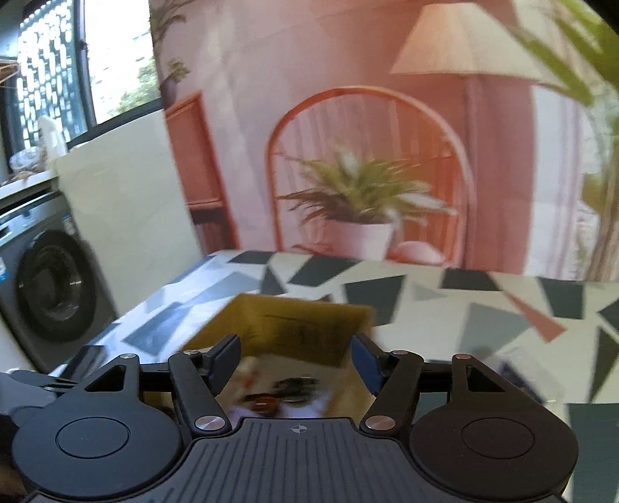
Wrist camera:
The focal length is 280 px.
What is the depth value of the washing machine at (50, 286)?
approximately 963mm
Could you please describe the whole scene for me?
A black gripper reaches over a table covered in a geometric pattern, where an open box holds a few small items. Behind the table is a large printed backdrop showing a chair, a potted plant and a lamp against a pink wall. On the left, there is a front-loading washing machine and a bright window.
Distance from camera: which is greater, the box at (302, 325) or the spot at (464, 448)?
the box at (302, 325)
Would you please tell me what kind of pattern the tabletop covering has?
It has a geometric pattern of angular shapes, mostly in grey, dark green and white.
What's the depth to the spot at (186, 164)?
approximately 721mm
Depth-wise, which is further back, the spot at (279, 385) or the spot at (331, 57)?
the spot at (331, 57)
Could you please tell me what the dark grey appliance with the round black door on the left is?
It is a front-loading washing machine.
